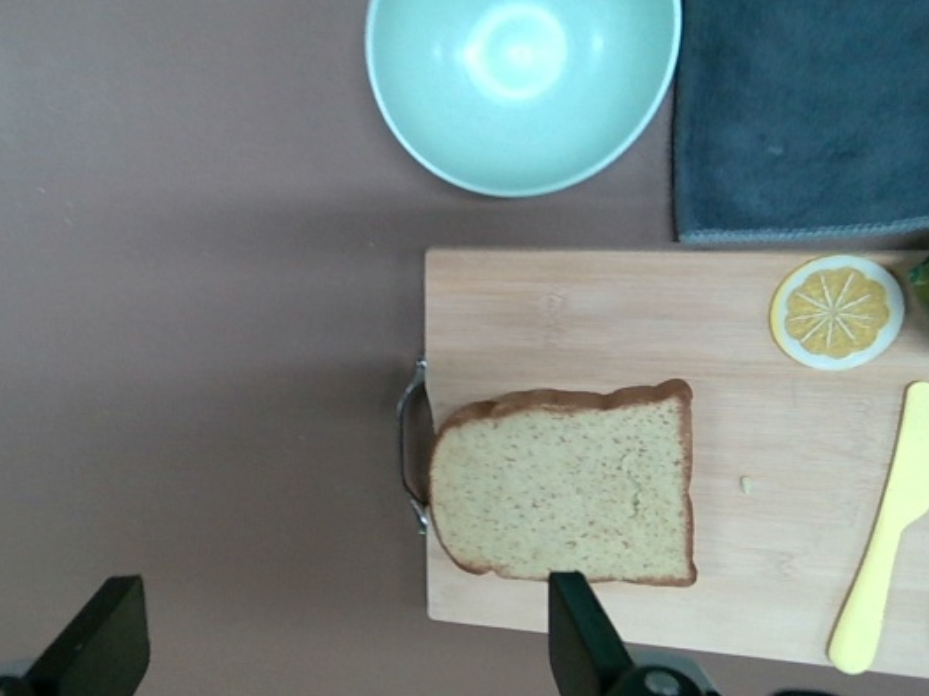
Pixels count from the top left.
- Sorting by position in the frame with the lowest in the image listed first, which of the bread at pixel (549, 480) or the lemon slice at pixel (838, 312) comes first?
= the bread
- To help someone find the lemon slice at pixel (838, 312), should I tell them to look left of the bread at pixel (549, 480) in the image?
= no
